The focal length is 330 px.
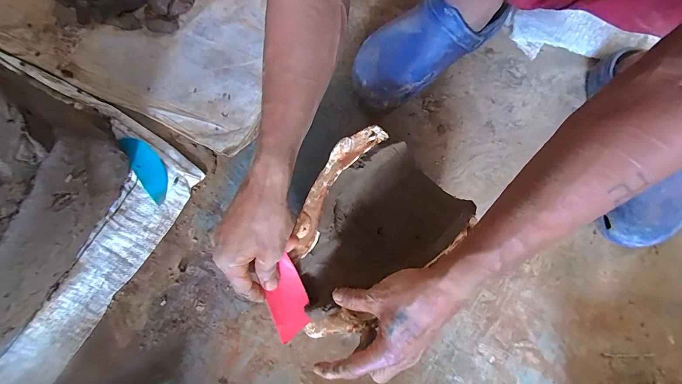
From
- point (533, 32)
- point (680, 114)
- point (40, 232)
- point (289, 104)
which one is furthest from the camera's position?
point (533, 32)

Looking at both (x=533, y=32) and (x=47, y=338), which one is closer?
(x=47, y=338)

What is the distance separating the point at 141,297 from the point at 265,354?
184 millimetres

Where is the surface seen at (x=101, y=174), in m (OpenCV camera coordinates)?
(-0.298, -0.021, 0.413)

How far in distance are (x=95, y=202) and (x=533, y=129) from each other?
0.609 m

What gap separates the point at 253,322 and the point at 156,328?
0.126m

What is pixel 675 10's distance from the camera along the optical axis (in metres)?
0.334

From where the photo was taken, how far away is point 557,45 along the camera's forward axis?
1.625 feet

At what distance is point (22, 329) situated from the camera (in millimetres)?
429

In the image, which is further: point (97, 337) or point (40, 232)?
point (97, 337)

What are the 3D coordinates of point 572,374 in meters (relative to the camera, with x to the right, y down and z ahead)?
(0.290, 0.228, 0.415)

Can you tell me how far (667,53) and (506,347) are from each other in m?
0.353

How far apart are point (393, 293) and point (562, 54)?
46.8 centimetres

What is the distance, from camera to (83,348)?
0.425 metres

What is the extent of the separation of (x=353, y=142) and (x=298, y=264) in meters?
0.159

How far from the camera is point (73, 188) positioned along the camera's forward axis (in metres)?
0.372

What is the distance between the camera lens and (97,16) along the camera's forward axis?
0.504 m

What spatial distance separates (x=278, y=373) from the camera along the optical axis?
419mm

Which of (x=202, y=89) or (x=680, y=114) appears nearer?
(x=680, y=114)

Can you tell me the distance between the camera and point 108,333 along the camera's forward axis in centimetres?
43.2

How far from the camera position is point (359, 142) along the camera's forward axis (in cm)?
39.5

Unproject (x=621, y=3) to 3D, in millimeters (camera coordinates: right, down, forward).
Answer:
(310, -208, 366)

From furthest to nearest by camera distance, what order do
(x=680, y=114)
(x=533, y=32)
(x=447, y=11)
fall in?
(x=533, y=32) → (x=447, y=11) → (x=680, y=114)
